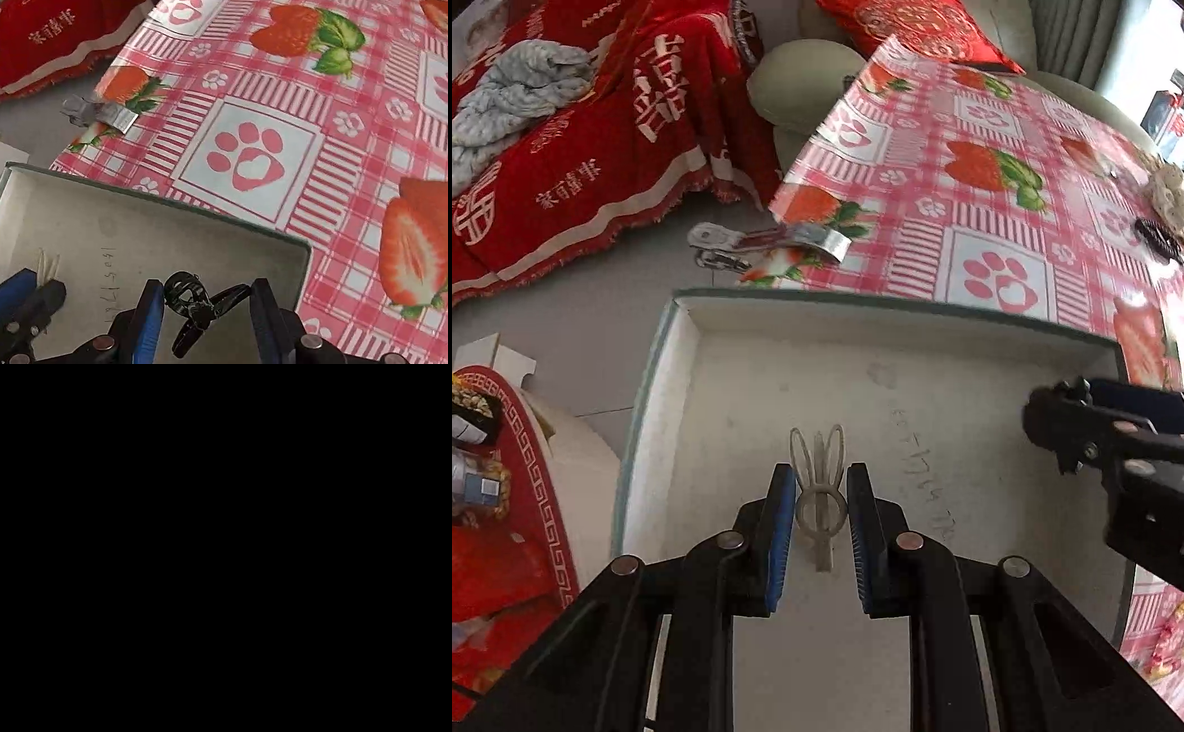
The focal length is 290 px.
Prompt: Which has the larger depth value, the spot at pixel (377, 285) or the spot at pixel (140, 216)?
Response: The spot at pixel (140, 216)

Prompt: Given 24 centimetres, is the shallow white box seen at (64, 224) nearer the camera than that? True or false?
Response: True

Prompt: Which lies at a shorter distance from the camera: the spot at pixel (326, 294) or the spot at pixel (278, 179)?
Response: The spot at pixel (326, 294)

